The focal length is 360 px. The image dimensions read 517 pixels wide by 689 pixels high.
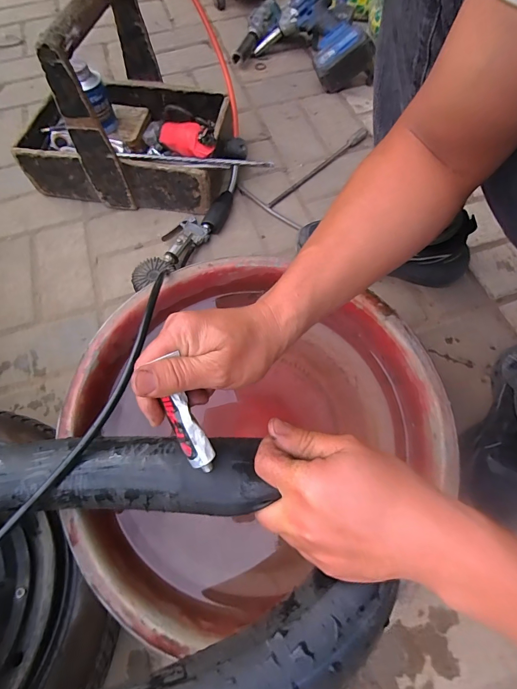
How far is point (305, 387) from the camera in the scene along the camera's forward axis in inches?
19.80

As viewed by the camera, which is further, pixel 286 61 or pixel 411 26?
pixel 286 61

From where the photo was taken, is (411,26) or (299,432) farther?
(411,26)

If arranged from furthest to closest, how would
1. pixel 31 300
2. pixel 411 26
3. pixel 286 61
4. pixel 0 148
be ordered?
pixel 286 61, pixel 0 148, pixel 31 300, pixel 411 26

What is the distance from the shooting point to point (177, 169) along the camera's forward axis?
0.565 metres

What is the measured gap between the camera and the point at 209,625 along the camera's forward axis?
0.336 metres

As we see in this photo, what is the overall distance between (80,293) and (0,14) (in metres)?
0.949

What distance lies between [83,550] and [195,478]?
16.2 centimetres

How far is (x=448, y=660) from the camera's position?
42.3cm

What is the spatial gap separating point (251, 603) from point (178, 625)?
7.8 centimetres

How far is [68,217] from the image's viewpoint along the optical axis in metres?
0.651

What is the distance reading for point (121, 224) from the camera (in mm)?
650

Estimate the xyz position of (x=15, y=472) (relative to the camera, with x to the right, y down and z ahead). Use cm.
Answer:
(-19.8, 10.2, 29.7)

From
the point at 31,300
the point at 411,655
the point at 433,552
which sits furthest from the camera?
the point at 31,300

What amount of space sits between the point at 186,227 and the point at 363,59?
54.4 cm

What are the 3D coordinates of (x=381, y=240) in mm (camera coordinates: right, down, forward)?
(101, -87, 293)

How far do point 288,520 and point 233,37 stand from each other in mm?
1100

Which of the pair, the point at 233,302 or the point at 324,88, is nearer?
the point at 233,302

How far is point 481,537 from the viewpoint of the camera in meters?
0.214

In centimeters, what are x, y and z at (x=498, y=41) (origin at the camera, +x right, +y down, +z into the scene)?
(14.1, -17.9, 20.1)

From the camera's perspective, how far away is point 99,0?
460 millimetres

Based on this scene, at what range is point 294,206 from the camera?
0.658 meters

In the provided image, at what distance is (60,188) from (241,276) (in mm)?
440
